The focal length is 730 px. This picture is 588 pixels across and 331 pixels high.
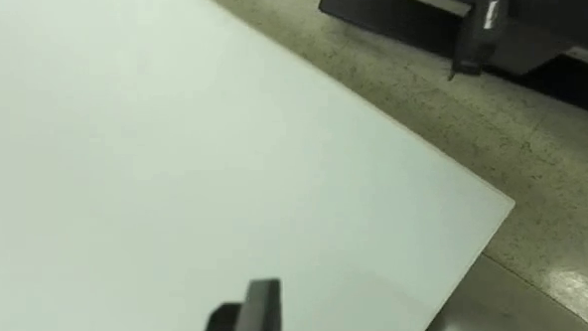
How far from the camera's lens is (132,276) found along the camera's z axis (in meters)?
0.658

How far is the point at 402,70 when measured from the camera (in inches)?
55.44

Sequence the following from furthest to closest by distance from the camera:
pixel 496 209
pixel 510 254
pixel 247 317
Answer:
pixel 510 254
pixel 496 209
pixel 247 317

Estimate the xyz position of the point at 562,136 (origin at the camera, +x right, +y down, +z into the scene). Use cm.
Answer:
(51.2, -5.5, 136.5)

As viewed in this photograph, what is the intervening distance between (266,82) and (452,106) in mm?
835

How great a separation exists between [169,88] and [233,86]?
5.7 centimetres

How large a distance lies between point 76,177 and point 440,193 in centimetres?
32.0

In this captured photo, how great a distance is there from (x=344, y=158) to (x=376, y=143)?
3.1cm

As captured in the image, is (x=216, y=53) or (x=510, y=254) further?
(x=510, y=254)

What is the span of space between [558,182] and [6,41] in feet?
3.415

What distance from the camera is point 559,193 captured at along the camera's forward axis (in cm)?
136.8

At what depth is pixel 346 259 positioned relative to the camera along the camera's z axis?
24.52 inches

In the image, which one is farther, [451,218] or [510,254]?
[510,254]

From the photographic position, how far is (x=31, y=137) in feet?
2.191

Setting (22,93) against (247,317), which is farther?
(22,93)

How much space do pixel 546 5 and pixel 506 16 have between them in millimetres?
57

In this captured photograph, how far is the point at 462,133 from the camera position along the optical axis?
139.6 centimetres

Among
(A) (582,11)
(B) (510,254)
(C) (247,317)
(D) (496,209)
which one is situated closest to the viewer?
(C) (247,317)

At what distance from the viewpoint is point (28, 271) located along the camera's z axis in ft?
2.215

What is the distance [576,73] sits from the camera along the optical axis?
1.257 meters

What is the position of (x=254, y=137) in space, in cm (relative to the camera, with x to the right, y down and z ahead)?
(-3.3, -2.3, 63.3)

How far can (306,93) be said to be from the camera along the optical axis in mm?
625

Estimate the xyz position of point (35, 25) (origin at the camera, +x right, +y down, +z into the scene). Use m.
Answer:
(-0.222, -0.120, 0.662)
